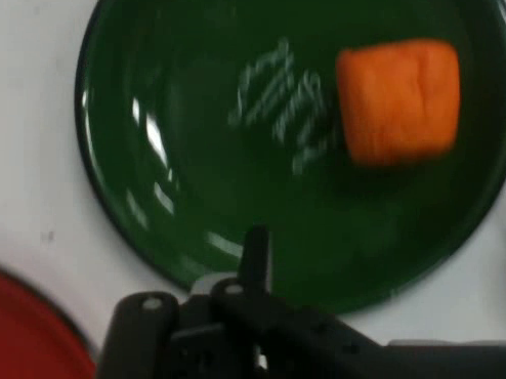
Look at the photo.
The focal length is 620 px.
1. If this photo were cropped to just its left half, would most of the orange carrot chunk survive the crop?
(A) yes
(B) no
B
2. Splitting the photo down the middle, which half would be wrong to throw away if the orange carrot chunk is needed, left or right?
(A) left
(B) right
B
